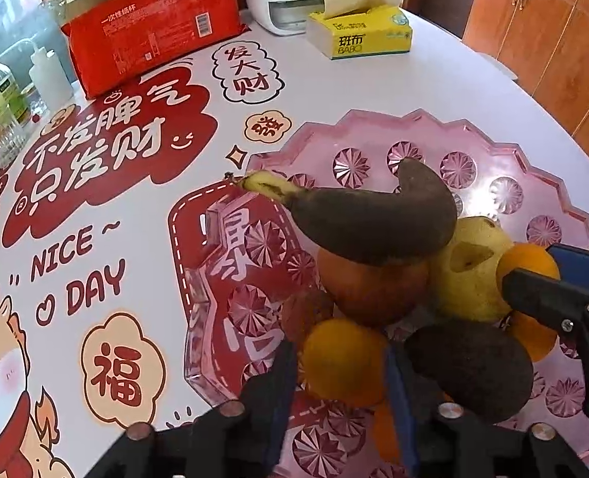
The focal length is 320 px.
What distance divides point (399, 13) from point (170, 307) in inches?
18.91

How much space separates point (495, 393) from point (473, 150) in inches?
6.91

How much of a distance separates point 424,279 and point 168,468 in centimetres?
15.7

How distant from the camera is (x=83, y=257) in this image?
0.818ft

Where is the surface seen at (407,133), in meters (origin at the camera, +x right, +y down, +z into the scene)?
(0.081, -0.080, 0.216)

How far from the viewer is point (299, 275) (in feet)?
0.649

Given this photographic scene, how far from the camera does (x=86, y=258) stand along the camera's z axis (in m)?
0.249

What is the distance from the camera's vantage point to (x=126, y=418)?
0.176m

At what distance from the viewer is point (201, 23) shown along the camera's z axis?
1.356 feet

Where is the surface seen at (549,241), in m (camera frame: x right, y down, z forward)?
(0.186, -0.003, 0.178)

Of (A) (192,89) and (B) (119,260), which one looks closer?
(B) (119,260)

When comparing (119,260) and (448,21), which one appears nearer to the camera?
(119,260)

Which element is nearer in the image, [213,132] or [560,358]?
[560,358]

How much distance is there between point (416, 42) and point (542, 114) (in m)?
0.240

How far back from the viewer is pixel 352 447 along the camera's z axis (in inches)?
5.23

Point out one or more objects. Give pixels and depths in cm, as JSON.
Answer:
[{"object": "pink plastic fruit tray", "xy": [518, 180], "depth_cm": 19.4}, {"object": "orange", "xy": [344, 362], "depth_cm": 10.2}, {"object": "red apple", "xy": [374, 282], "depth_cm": 15.7}, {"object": "yellow pear", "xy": [472, 272], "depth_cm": 15.8}, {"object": "dark overripe banana", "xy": [379, 226], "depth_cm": 12.6}, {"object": "yellow tissue box", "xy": [364, 33], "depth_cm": 36.5}]

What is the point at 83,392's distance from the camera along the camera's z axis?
0.185m

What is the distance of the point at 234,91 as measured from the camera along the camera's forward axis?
1.189ft
